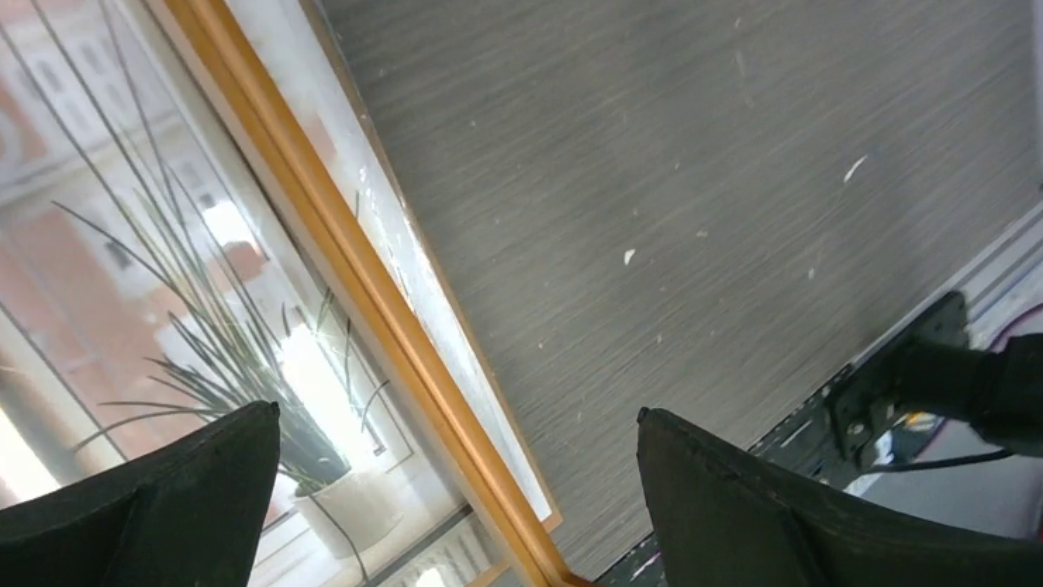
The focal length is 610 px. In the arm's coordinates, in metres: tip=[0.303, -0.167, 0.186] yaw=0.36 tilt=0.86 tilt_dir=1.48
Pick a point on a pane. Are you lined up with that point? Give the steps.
Pane: at (66, 169)
Spot straight below the gripper: (308, 341)
Error right in the image ≈ -0.096 m
Error up in the image ≈ 0.075 m
Image right, in the arm's axes = (cos(yaw), sin(yaw)) = (cos(0.36), sin(0.36)) = (0.936, 0.352)
Image up, in the arm's axes = (-sin(yaw), cos(yaw)) = (-0.352, 0.936)
Move = error right × image right + error up × image up = -0.096 × (0.936, 0.352) + 0.075 × (-0.352, 0.936) = (-0.116, 0.036) m
Goal = tip + move = (0.303, -0.167) + (-0.116, 0.036) = (0.187, -0.131) m
Length of the move = √((-0.116)² + 0.036²) = 0.121 m
Lined up (within 0.02 m)? 0.121 ≥ 0.02, so no
